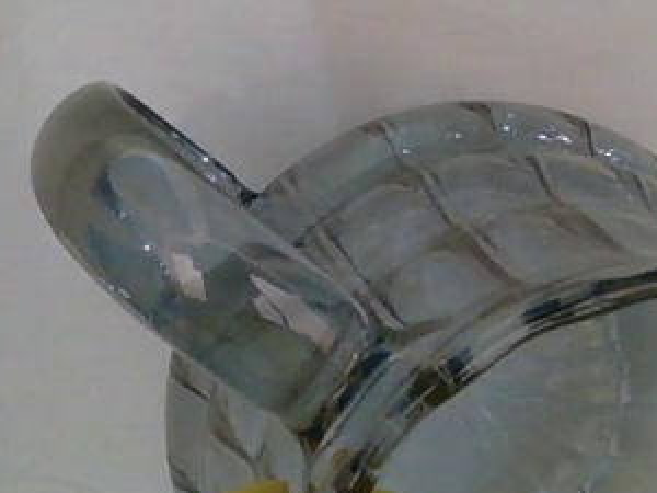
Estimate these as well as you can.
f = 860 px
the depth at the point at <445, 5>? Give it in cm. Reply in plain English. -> Maybe 17.2 cm.
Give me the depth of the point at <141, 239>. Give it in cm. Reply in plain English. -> It's roughly 9.0 cm from the lens.
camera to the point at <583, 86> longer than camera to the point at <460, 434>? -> yes
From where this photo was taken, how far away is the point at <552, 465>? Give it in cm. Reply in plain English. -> Estimated at 15.0 cm.
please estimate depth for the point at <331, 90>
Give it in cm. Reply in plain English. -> Somewhere near 17.4 cm.
